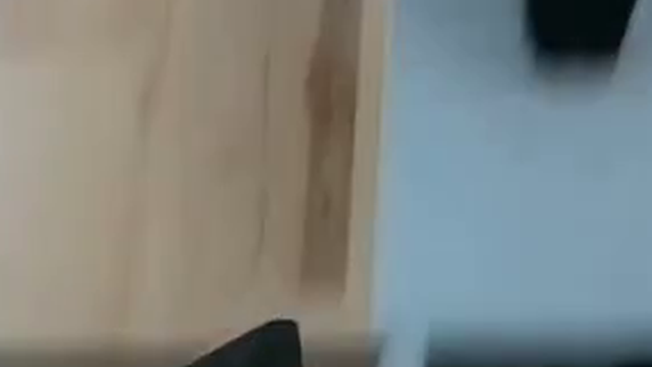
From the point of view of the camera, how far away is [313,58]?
0.559 feet

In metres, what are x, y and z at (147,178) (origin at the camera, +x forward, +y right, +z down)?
(0.171, -0.038, -0.001)

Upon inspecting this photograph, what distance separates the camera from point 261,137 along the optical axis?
0.167m

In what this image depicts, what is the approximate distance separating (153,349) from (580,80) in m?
0.097

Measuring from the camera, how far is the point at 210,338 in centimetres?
15.0

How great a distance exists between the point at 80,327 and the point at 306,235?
0.160 feet

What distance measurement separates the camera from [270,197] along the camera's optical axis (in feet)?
0.526

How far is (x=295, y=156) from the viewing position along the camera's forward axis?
0.532 ft

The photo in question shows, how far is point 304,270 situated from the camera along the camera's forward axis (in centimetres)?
15.0

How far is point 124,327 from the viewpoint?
157 millimetres

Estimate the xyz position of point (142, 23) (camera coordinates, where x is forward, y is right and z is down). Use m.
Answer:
(0.189, -0.042, -0.037)

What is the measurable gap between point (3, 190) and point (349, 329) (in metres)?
0.086

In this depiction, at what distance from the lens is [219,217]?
16.2 cm

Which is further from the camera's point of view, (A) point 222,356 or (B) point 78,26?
(B) point 78,26

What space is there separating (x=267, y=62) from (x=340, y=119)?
0.078 feet

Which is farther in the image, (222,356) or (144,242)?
(144,242)

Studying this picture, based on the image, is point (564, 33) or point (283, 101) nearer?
point (564, 33)

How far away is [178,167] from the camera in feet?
0.557

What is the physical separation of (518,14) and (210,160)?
0.076 meters

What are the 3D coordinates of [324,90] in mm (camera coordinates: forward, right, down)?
(166, 0, -20)

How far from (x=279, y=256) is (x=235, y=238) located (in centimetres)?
1.1
